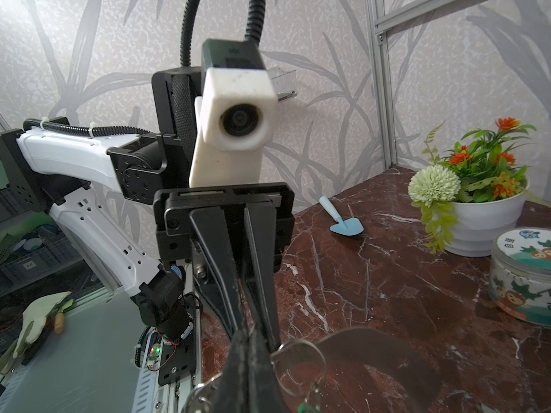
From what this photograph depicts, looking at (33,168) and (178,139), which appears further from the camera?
(33,168)

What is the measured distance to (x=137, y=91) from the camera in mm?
579

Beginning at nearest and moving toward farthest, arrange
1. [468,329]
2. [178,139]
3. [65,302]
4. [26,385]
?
1. [178,139]
2. [468,329]
3. [26,385]
4. [65,302]

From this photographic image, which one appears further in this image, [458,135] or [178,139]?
[458,135]

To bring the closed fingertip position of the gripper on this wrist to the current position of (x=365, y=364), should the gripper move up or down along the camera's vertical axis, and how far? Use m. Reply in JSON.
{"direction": "down", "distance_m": 0.161}

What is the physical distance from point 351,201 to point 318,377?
48.0cm

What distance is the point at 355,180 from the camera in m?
0.886

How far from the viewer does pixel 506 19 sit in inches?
19.48

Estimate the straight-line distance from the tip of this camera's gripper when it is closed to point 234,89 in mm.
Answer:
98

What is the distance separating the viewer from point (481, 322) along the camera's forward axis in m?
0.367

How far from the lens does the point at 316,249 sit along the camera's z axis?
1.945 feet

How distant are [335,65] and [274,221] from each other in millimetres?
731

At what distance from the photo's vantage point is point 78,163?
0.832 ft

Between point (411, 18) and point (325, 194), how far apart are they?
0.492 meters

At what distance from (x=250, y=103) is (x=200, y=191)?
77 mm

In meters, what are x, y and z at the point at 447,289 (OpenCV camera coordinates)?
(0.276, 0.127, 0.419)

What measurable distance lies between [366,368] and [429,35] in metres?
0.702

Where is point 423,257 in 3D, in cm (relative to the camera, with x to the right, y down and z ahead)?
(27.8, 9.2, 48.5)

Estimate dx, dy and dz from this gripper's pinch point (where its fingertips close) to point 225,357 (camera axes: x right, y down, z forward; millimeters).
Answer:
(-78, 206, 319)

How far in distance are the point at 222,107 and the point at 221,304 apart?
0.346 feet

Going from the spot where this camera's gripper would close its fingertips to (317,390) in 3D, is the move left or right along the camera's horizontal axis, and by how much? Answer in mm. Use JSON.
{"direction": "right", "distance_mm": 70}

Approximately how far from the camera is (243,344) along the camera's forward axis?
0.264 feet

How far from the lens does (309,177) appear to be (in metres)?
0.828

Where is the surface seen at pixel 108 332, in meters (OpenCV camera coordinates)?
(-0.423, 0.300, 0.537)

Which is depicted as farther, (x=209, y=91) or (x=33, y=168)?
(x=33, y=168)

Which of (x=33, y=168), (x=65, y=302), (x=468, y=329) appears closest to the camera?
(x=33, y=168)

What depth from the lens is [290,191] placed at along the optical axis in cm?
18.0
